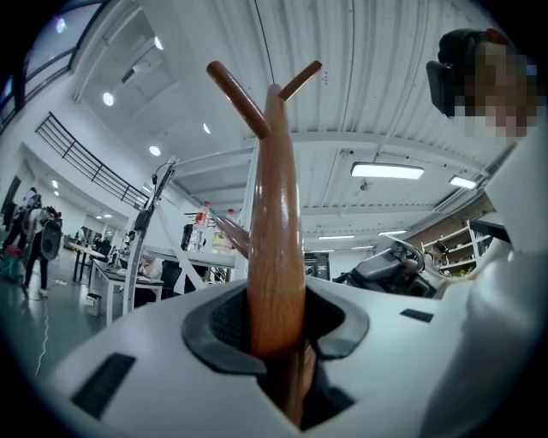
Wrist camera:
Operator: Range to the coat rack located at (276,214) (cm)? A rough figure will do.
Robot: Somewhere near 10cm.
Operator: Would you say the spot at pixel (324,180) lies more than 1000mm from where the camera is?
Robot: yep
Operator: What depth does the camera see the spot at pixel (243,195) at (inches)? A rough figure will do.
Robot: It's 32in away.
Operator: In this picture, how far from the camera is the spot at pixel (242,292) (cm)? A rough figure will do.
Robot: Estimated at 8cm.
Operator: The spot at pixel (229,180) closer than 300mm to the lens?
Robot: nope
